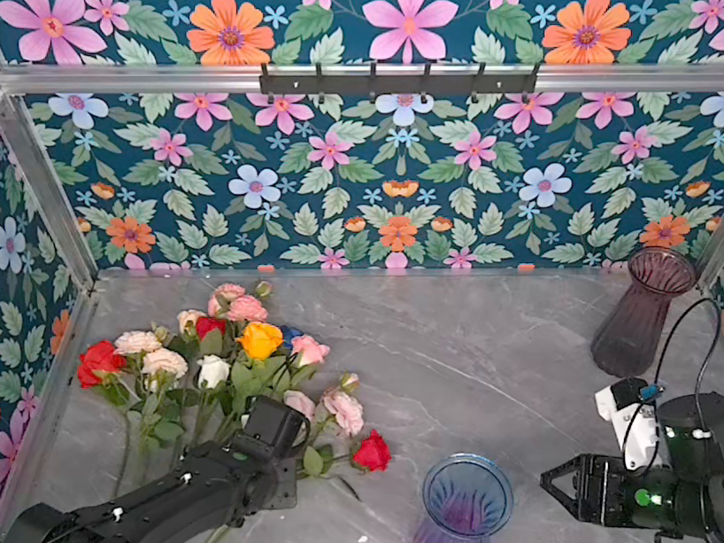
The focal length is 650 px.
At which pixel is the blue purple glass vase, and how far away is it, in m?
(469, 498), 0.770 m
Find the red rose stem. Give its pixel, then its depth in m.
(372, 454), 0.945 m
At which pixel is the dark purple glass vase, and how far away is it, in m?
(627, 343), 1.062 m
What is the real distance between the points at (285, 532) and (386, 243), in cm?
55.9
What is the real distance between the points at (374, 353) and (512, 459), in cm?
28.8
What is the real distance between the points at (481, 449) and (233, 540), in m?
0.39
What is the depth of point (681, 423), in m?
0.54
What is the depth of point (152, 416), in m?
0.98
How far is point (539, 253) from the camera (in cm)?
123.1
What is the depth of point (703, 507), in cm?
55.0
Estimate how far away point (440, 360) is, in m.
1.10
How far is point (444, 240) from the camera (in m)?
1.21
